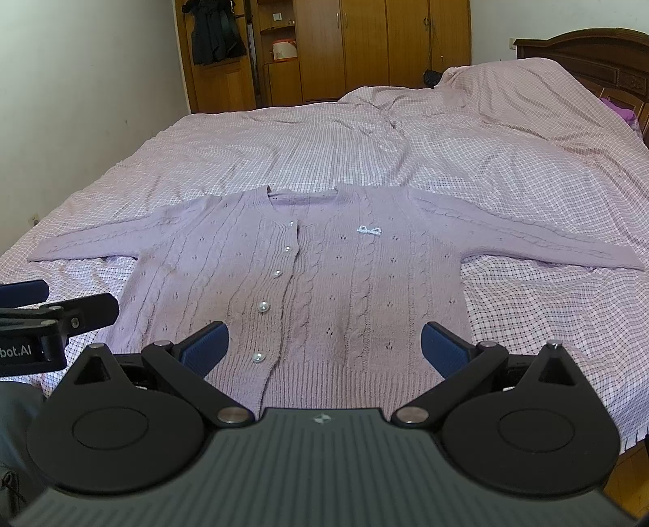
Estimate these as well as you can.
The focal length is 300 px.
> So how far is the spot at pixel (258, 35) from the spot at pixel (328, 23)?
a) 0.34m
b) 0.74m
b
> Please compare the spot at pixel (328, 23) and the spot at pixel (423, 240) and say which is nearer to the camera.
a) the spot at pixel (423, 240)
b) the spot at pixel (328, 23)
a
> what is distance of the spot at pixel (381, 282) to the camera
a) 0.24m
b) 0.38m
b
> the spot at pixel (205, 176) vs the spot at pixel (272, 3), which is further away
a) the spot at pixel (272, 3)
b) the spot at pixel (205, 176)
a
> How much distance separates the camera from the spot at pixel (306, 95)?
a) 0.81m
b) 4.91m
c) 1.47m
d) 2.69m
d
